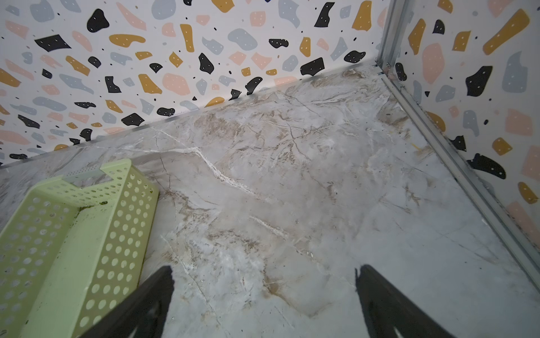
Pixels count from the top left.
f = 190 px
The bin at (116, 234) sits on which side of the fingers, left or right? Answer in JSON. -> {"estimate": "left"}
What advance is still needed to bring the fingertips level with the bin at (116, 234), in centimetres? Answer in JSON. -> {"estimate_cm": 13.5}
